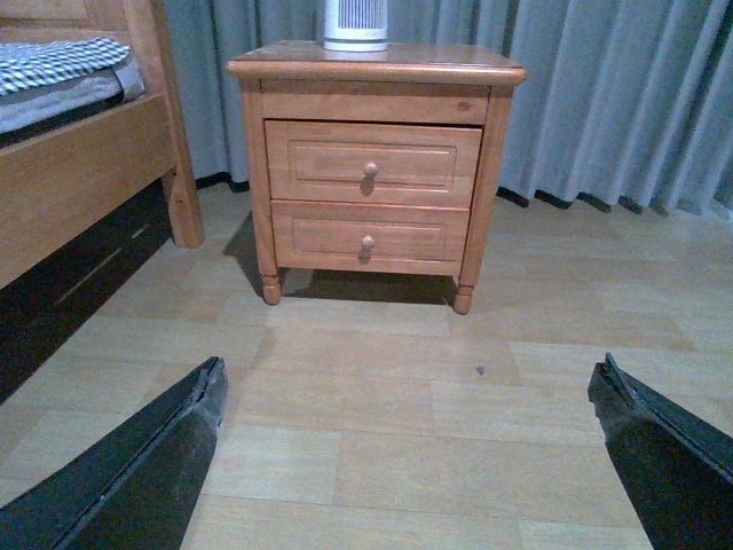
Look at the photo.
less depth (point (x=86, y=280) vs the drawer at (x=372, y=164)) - The drawer at (x=372, y=164).
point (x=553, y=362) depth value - 84.8 centimetres.
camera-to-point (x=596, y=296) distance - 104.7 centimetres.
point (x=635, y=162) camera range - 133.6 centimetres.
